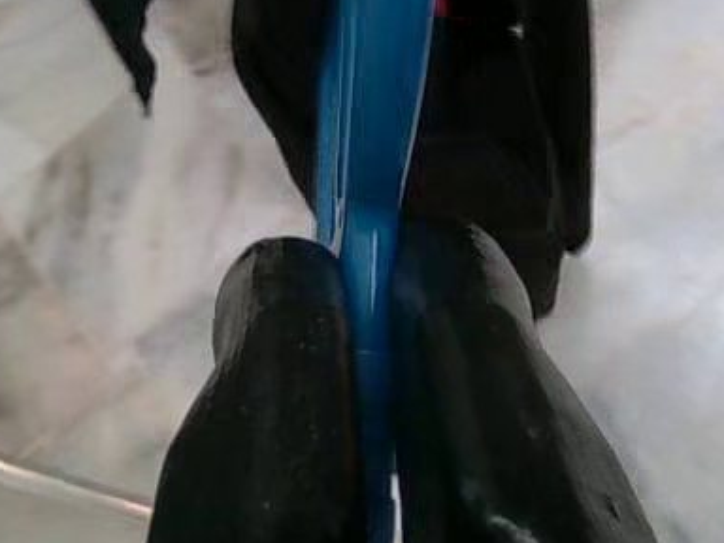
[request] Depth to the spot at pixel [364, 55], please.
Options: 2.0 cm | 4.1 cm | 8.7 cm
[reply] 8.7 cm
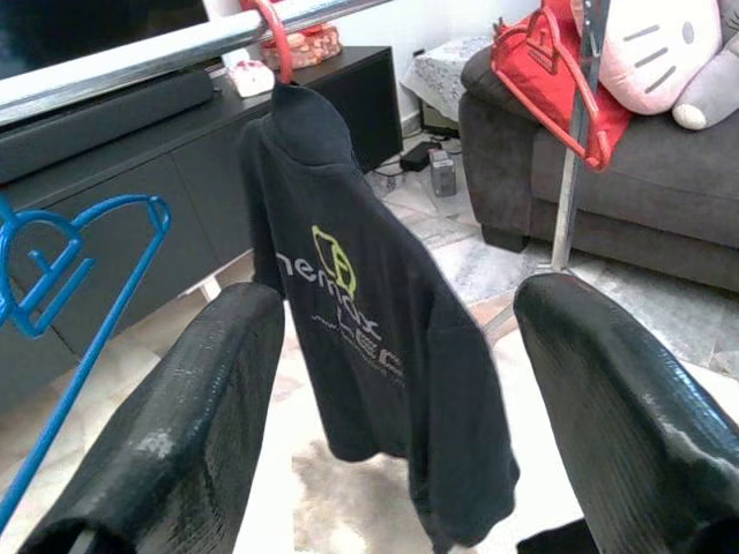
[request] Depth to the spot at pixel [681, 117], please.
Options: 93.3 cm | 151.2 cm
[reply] 93.3 cm
